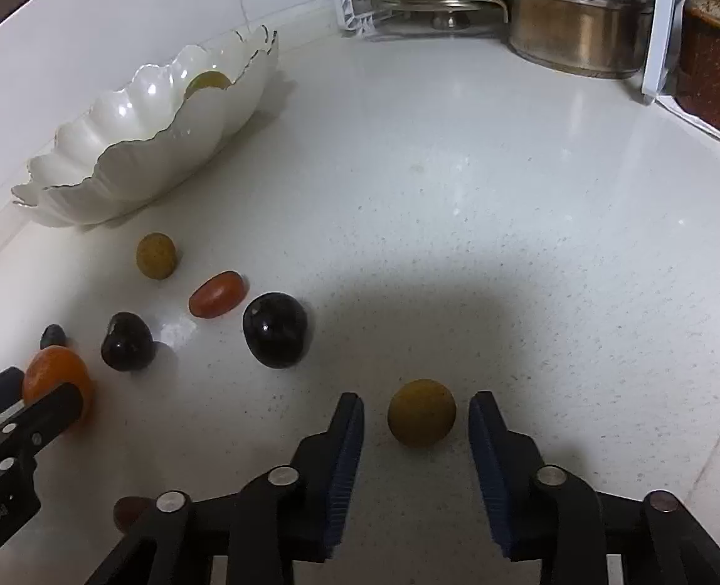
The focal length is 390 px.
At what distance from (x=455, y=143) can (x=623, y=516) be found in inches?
9.08

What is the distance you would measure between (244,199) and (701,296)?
26.8 cm

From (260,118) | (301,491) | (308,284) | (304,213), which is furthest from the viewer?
(260,118)

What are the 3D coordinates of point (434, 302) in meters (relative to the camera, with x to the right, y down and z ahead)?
(0.031, 0.004, 0.161)

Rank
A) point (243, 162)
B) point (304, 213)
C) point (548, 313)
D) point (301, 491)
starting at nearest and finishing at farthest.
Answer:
point (301, 491) → point (548, 313) → point (304, 213) → point (243, 162)

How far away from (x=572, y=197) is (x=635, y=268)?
0.06 metres

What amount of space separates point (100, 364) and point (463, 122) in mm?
282

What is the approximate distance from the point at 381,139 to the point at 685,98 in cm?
27.7

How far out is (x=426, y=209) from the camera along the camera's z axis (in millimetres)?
198

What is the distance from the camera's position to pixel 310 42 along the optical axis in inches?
18.52

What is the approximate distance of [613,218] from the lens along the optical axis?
17.1 centimetres

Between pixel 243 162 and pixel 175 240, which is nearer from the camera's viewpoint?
pixel 175 240

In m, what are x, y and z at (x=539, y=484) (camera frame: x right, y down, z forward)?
(0.036, 0.040, 0.066)

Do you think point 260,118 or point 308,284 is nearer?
point 308,284

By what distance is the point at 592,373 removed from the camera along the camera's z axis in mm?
126

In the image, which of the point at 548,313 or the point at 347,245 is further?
the point at 347,245

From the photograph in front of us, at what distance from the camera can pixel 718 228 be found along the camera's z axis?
151 mm

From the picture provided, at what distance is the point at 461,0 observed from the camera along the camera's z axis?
1.048 ft

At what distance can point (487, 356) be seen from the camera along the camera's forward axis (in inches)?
5.55

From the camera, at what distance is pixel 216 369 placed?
6.43 inches

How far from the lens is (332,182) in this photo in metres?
0.23

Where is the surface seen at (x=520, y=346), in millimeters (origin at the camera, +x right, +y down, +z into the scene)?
(62, 21, 140)

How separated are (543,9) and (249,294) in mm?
345
